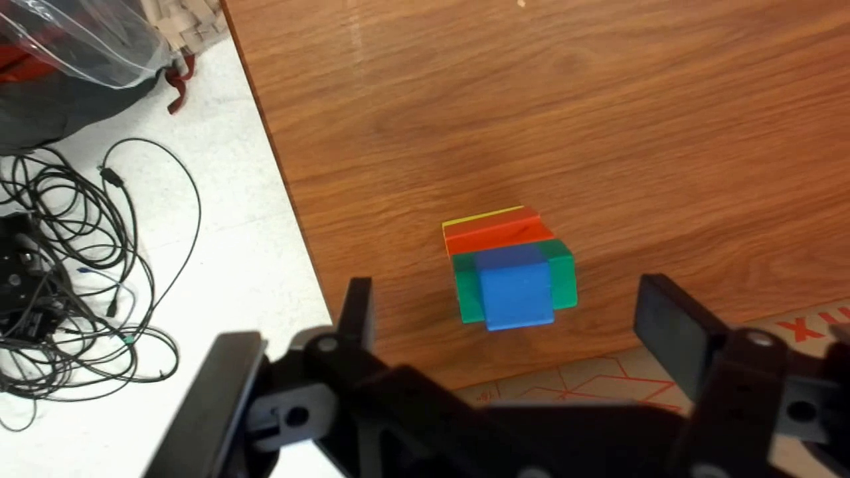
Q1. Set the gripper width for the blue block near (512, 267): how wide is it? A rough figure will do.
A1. about 0.03 meters

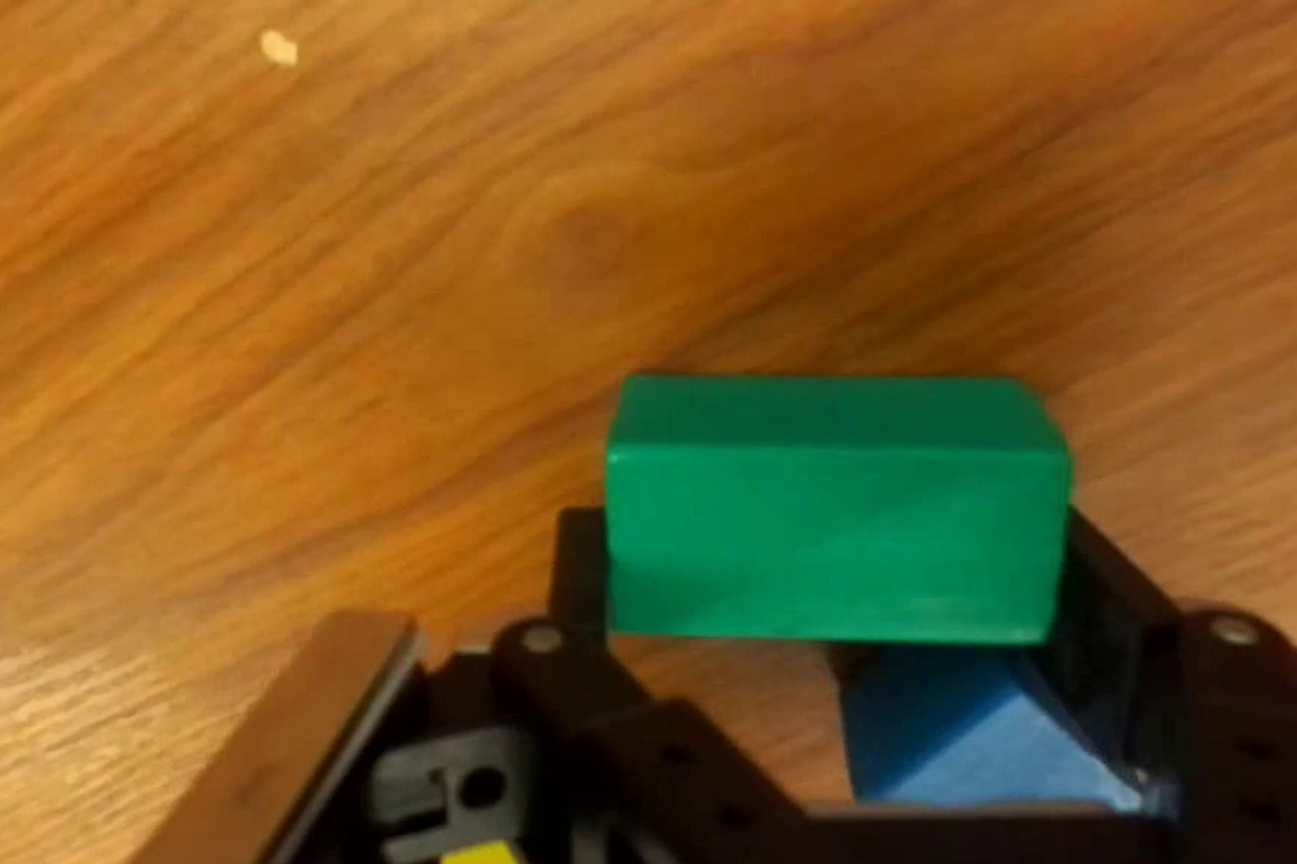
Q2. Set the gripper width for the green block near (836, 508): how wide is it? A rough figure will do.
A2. about 0.04 meters

